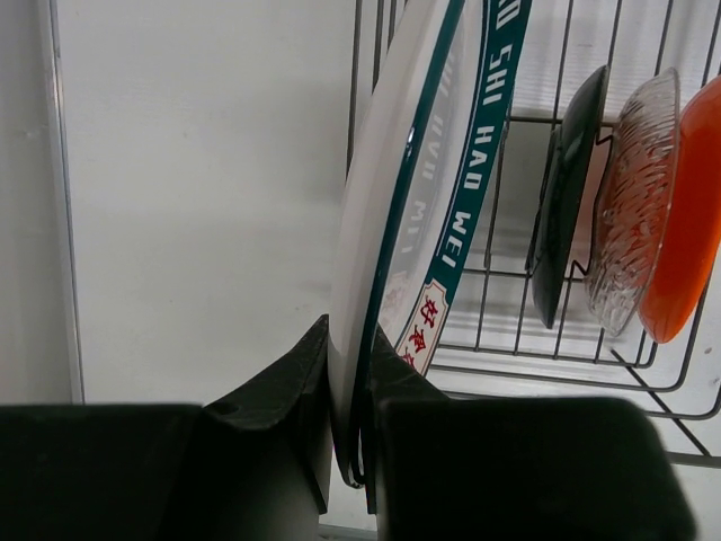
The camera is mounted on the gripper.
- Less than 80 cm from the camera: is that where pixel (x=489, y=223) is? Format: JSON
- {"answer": true}
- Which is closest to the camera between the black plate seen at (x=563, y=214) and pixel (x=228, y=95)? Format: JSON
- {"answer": "black plate seen at (x=563, y=214)"}
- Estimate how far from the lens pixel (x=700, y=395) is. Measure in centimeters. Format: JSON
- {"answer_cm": 35.2}
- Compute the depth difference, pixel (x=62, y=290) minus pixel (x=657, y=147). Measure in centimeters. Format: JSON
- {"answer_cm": 17.8}
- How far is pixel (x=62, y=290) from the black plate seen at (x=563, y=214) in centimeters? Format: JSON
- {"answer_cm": 40.4}
